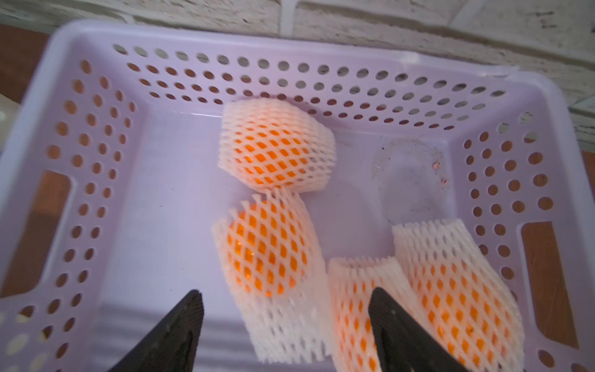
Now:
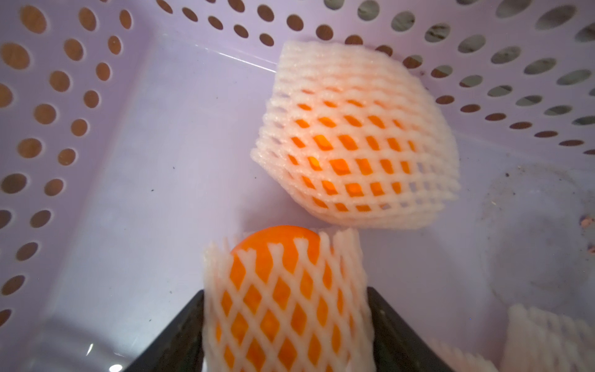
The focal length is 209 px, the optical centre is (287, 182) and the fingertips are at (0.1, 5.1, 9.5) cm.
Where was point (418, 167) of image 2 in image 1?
[303, 150]
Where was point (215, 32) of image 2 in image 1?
[187, 103]
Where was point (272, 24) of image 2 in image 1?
[219, 94]
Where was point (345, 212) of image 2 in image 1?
[272, 182]
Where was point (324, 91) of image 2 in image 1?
[246, 124]
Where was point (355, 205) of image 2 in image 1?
[275, 176]
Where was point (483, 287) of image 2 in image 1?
[381, 218]
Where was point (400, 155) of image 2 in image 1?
[289, 146]
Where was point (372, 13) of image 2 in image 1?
[267, 81]
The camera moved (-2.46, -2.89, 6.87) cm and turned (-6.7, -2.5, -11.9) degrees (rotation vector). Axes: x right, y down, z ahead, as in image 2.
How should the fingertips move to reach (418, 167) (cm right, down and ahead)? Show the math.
Match in image 1: (303, 150)
Lens distortion: small
With the camera's turn undone = (303, 150) rotated by (6.7, 2.5, 11.9) degrees = (322, 129)
Disparity in x = 322 - 418 = -96 px
Pixels from centre = 322 - 287 = 35 px
Depth = (focal length * move right - pixels from centre * move ahead) / disparity = (209 * (-2.46) - 35 * 6.87) / (-96) = (-514.14 - 240.45) / (-96) = -754.59 / (-96) = 7.9 cm
Right of the camera = (x - centre x) * depth / focal length = (418 - 287) * 7.9 / 209 = 5.0 cm
Down from the camera = (y - centre y) * depth / focal length = (167 - 182) * 7.9 / 209 = -0.6 cm
Offset = (right, down, depth) - fingertips = (5.0, -0.6, 7.9) - (0.1, 5.1, 9.5) = (4.9, -5.7, -1.6) cm
Between the fingers? no
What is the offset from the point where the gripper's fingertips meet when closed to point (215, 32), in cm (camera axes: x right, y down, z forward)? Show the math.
Match in image 1: (187, 103)
Lens distortion: small
With the camera's turn undone = (187, 103) rotated by (6.7, 2.5, 11.9) degrees = (214, 56)
Disparity in y = 56 - 32 = 24 px
Pixels from centre = 56 - 182 = -126 px
Depth = (focal length * move down - pixels from centre * move ahead) / disparity = (209 * (-2.89) - (-126) * 6.87) / 24 = (-604.01 - (-865.62)) / 24 = 261.61 / 24 = 10.9 cm
Right of the camera ~ -3.7 cm
Down from the camera ~ -7.3 cm
Offset = (right, down, depth) - fingertips = (-3.7, -7.3, 10.9) - (0.1, 5.1, 9.5) = (-3.8, -12.4, 1.4) cm
Between the fingers? no
